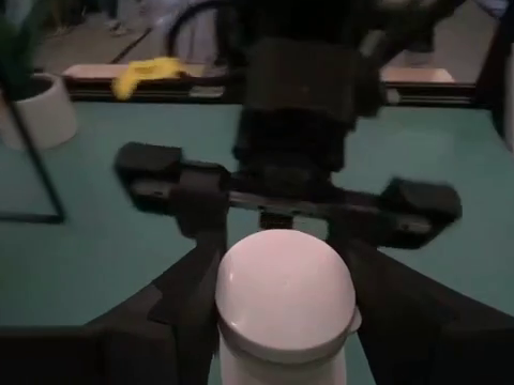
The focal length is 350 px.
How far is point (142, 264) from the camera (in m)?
0.321
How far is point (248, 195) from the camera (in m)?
0.188
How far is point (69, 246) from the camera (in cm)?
34.1
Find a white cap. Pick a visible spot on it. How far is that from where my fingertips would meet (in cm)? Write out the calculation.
Where the fingertips would meet: at (283, 256), depth ≈ 11.0 cm
White cap: at (285, 293), depth ≈ 9.0 cm
Ahead = object depth − fingertip depth = 9.0 − 11.0 = -2.0 cm
Right of the fingertips ≈ -0.1 cm
Down from the fingertips ≈ 0.6 cm
Distance = √(ahead² + right² + down²) = √((-2.0)² + (-0.1)² + 0.6²) = 2.1 cm
